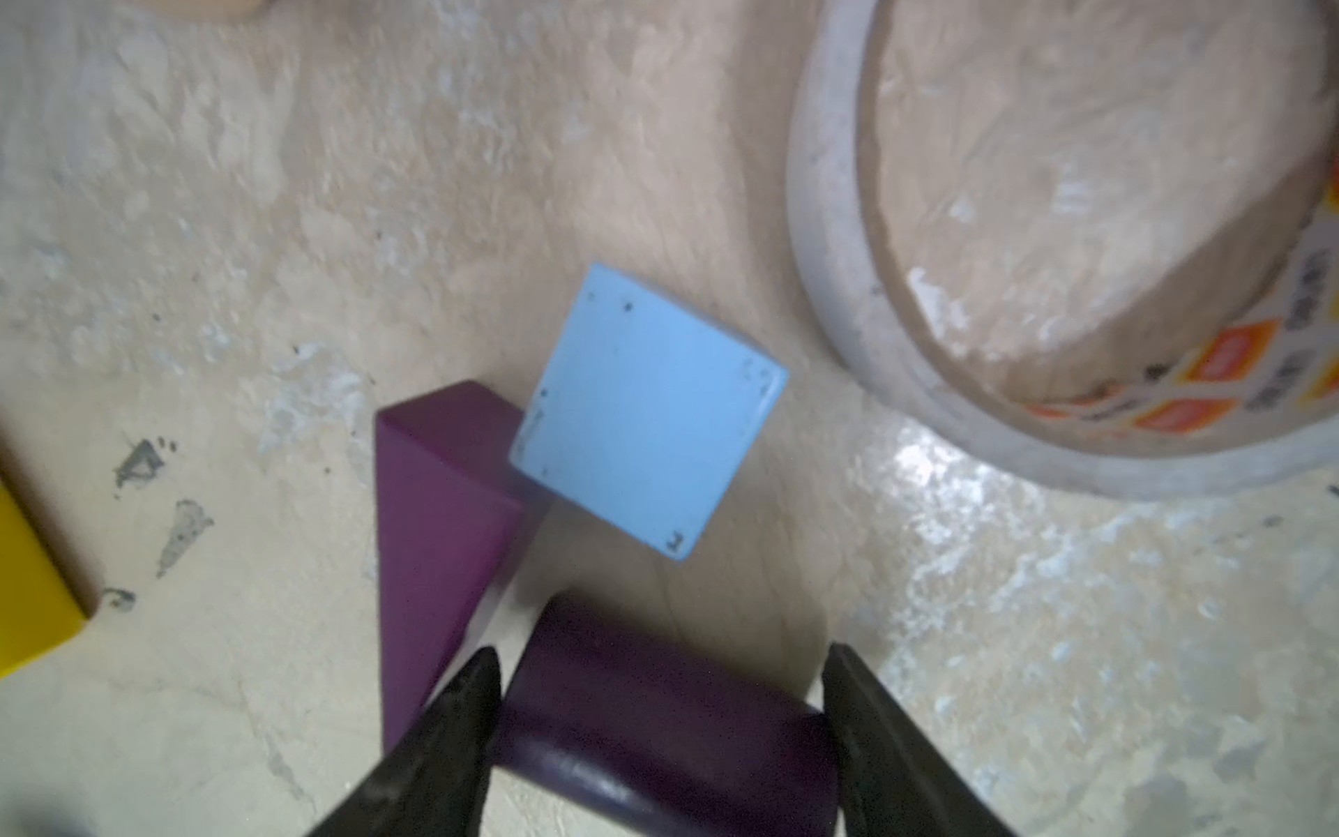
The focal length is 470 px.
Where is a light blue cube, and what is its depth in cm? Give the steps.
Location: (646, 405)
Endpoints: (585, 508), (695, 313)
Apparent span = sqrt((695 - 585)**2 + (508 - 313)**2) = 224 px
Physical span ~ 3.1 cm
Distance from the camera = focal length * physical span / apparent span = 470 * 3.1 / 224 = 6.5 cm
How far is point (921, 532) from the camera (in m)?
0.096
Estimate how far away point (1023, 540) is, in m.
0.094
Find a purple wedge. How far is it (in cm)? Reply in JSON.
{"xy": [434, 522], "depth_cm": 7.1}
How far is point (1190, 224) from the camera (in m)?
0.076
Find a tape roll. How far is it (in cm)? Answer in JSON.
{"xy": [1086, 253], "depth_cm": 7.9}
